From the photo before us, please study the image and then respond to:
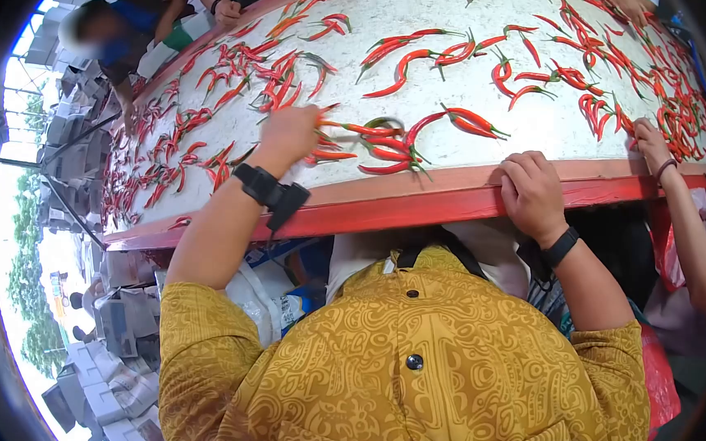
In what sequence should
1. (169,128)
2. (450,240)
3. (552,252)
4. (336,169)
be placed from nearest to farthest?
(552,252)
(336,169)
(450,240)
(169,128)

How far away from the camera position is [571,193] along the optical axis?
0.277m

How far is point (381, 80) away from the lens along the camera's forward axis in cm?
38.3

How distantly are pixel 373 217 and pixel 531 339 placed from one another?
0.853 feet

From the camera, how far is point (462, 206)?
323 millimetres

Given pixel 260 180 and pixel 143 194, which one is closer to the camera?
pixel 260 180

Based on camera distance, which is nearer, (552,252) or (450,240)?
(552,252)

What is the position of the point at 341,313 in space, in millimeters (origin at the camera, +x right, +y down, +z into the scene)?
(-10, 84, 217)

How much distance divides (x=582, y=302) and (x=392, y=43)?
20.03 inches

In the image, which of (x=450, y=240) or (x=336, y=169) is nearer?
(x=336, y=169)

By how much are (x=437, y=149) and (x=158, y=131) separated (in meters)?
0.818

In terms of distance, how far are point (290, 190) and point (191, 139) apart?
1.408 ft

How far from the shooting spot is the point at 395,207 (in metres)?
0.354

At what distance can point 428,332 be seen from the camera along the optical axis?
0.180m

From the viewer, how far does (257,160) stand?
31.1 centimetres

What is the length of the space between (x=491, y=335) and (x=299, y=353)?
155mm

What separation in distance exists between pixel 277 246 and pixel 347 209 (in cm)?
40.3

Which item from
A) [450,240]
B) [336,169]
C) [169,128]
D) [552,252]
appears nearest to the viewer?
[552,252]

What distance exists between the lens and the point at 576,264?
0.725ft

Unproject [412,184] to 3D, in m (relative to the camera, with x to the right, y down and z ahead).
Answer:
(0.088, -0.053, 0.361)

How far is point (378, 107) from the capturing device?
38.3cm

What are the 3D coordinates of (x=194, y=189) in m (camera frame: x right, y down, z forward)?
(-0.363, -0.071, 0.495)

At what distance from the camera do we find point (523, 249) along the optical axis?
1.024 feet
